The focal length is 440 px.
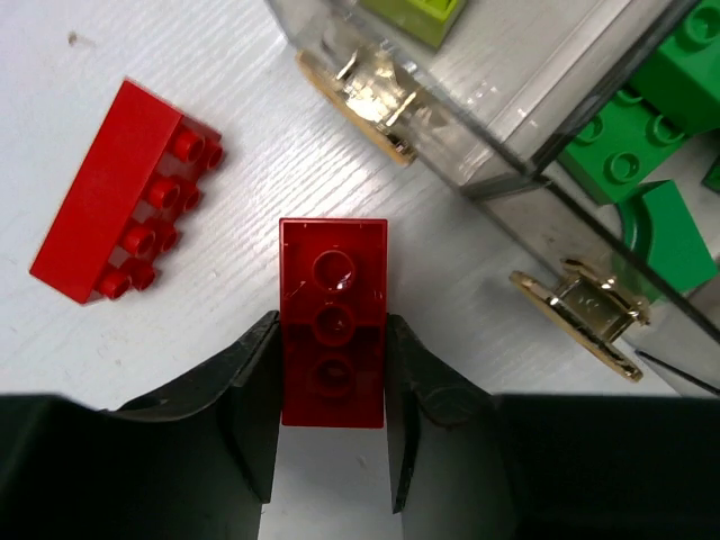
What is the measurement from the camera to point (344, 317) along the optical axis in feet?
0.43

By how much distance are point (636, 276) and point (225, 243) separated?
12.1 centimetres

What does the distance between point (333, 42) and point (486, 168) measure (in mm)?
46

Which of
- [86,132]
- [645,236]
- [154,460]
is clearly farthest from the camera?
[86,132]

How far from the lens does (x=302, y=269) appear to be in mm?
131

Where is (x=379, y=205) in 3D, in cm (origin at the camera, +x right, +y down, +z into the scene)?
(0.9, -2.3, 14.9)

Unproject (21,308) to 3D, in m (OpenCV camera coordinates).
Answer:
(-0.121, 0.013, 0.160)

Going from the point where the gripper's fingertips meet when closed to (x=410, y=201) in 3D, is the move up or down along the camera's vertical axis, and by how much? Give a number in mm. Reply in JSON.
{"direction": "up", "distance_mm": 41}

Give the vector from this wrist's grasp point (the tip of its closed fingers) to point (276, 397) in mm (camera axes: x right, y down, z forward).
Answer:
(-16, 18, -27)

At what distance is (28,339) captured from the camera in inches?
6.36

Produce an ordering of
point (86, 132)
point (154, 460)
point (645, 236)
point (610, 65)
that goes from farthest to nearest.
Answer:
point (86, 132) → point (645, 236) → point (610, 65) → point (154, 460)

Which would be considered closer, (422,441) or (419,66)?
(422,441)

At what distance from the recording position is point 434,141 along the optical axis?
0.11 metres

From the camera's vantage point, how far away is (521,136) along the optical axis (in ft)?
0.46

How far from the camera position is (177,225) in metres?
0.15

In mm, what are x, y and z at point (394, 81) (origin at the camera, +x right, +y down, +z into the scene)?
(9, -41, 94)

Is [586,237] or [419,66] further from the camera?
[419,66]

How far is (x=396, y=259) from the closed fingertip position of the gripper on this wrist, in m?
0.03

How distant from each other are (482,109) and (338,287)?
7.5cm

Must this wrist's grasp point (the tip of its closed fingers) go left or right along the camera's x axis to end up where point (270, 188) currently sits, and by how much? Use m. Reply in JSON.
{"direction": "left", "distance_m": 0.022}

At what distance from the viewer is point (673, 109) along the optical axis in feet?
0.39

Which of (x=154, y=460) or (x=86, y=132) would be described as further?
(x=86, y=132)

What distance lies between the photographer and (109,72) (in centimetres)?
14.8

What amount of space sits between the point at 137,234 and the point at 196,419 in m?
0.08

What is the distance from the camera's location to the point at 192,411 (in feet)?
0.22

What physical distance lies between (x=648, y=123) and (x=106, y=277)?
16.6cm

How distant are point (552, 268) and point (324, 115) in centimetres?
8.8
